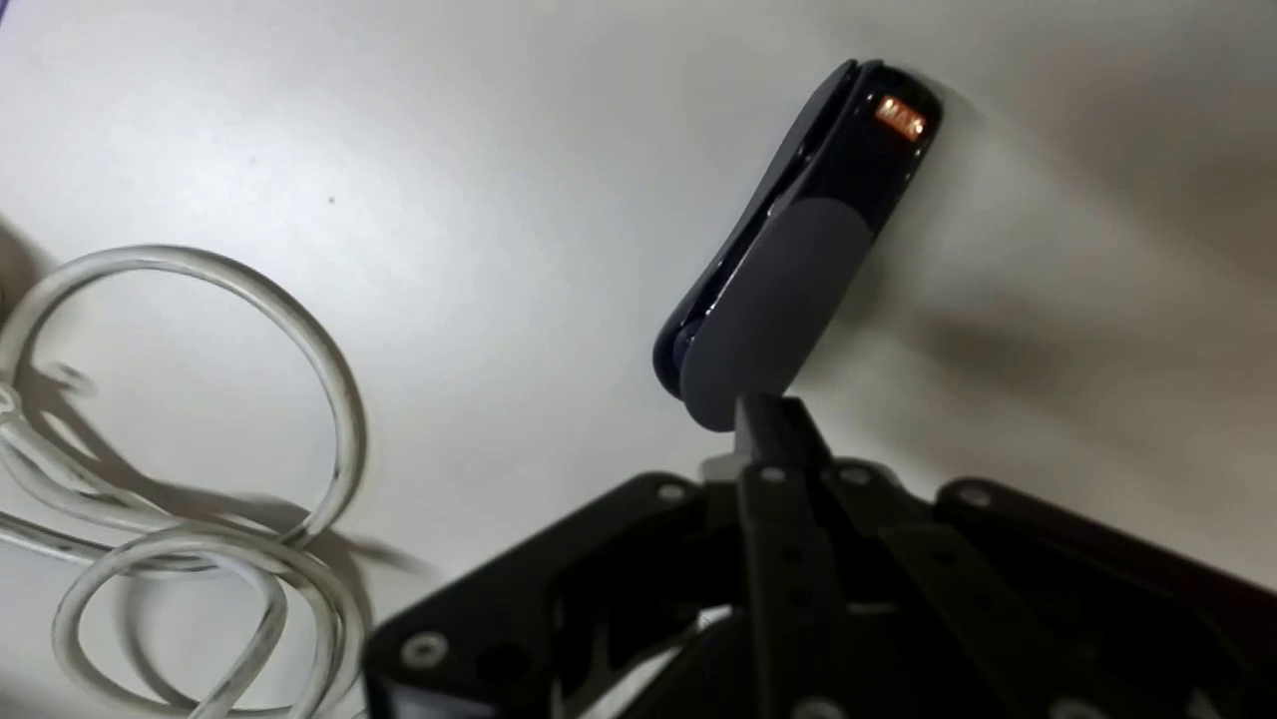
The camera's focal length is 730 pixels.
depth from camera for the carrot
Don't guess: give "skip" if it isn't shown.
skip
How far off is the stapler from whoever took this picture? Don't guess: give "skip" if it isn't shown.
0.221 m
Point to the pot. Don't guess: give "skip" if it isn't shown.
skip
